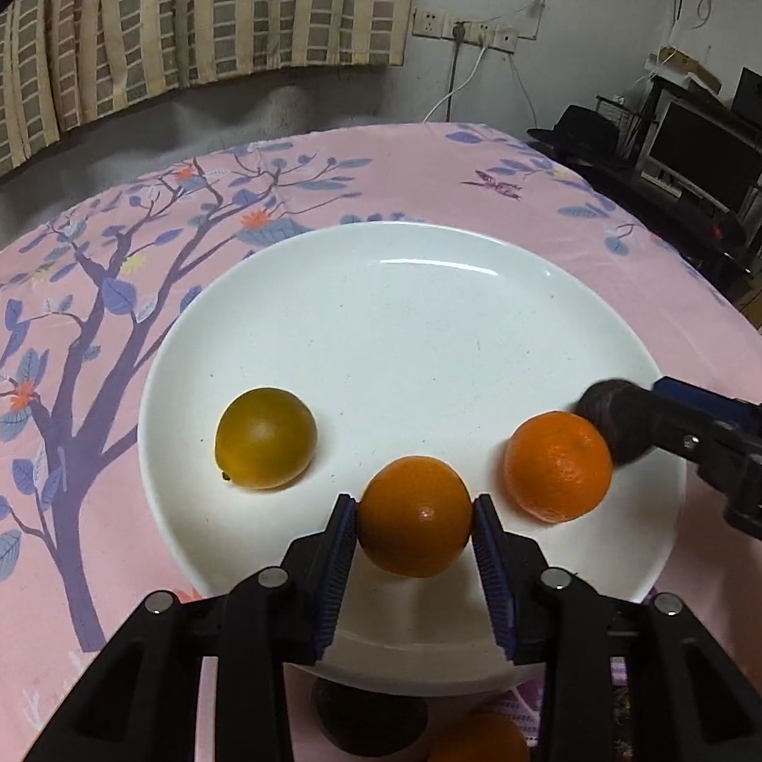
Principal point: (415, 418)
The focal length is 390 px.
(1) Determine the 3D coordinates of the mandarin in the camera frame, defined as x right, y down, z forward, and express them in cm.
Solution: [5.3, 2.0, 13.3]
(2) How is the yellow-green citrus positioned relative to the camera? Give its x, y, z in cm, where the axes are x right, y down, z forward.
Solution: [-5.2, 1.0, 13.0]
